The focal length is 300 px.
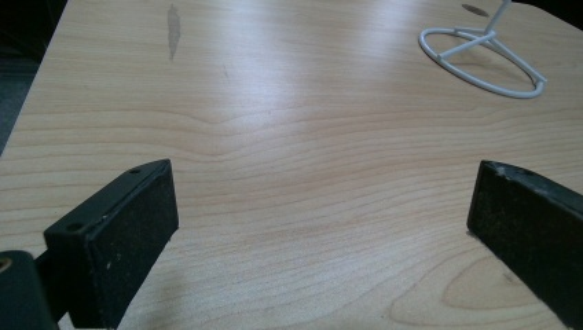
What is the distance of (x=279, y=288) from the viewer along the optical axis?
0.118 m

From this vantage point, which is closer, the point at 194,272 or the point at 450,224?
the point at 194,272

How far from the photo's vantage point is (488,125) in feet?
0.786

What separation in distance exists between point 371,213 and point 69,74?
189mm

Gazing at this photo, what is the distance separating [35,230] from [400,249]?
0.504 ft

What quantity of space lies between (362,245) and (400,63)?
8.16 inches

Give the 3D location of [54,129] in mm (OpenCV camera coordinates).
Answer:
(-117, -17, 145)

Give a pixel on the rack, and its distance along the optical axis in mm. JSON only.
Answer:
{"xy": [480, 58], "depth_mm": 340}

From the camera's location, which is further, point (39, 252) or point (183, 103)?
point (183, 103)

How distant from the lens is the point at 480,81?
283 mm

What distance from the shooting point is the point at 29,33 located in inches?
53.15

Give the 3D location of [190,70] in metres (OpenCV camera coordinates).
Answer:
(-0.069, -0.064, 0.201)

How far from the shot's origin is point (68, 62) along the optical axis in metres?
0.180

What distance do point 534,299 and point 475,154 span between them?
0.100m

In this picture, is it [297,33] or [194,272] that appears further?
[297,33]

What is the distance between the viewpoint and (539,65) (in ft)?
1.215

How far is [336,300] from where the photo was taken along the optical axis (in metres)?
0.119

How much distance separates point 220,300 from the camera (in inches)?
4.35
